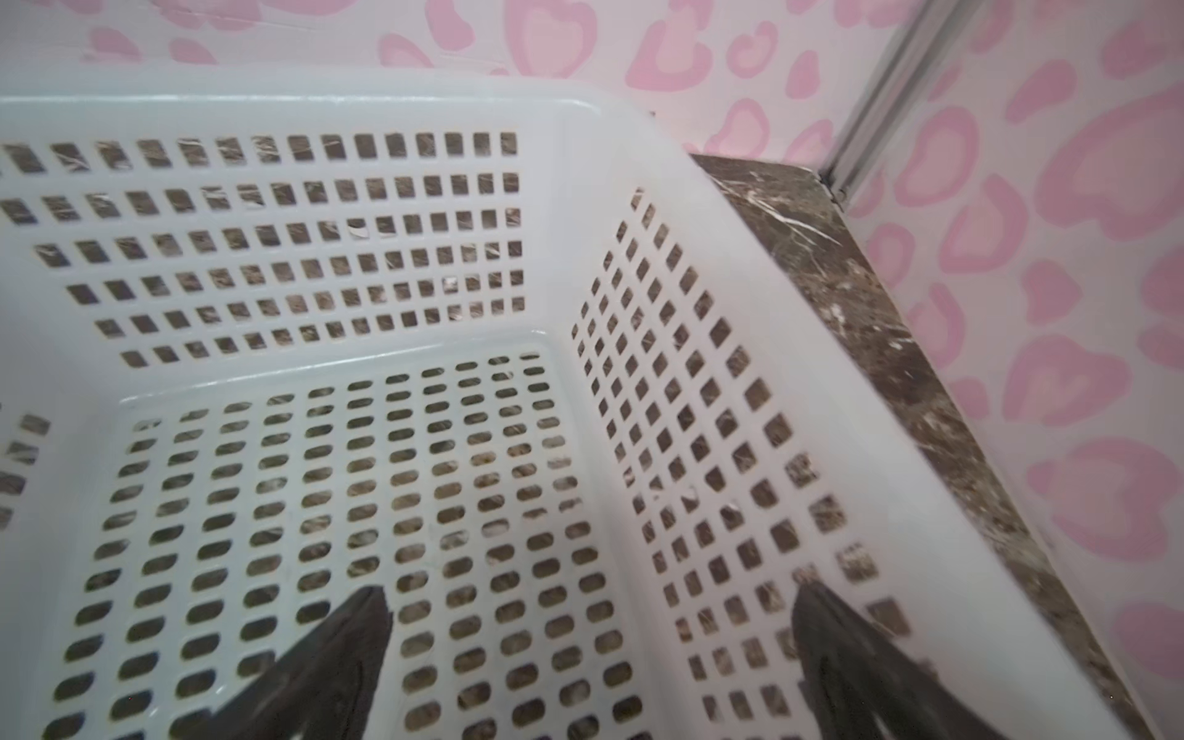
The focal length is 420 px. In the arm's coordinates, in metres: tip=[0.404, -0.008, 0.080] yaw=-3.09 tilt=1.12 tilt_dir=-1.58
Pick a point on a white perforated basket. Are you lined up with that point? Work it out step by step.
White perforated basket: pixel (404, 337)
Going straight down, the gripper lands at: (563, 643)
Offset right in the picture ≈ -0.082 m
Offset up in the picture ≈ 0.119 m
Picture right, in the arm's axes = (cos(yaw), sin(yaw)) = (cos(-3.09), sin(-3.09)) = (-0.999, -0.052)
Picture up, in the arm's axes = (-sin(yaw), cos(yaw)) = (0.052, -0.999)
Move = offset right × picture right + offset up × picture up = -0.082 × (-0.999, -0.052) + 0.119 × (0.052, -0.999) = (0.088, -0.115) m
Goal = tip + move = (0.404, -0.008) + (0.088, -0.115) = (0.492, -0.123) m
Distance to move = √(0.088² + (-0.115)²) = 0.145 m
Lined up (within 0.02 m)? 0.145 ≥ 0.02, so no
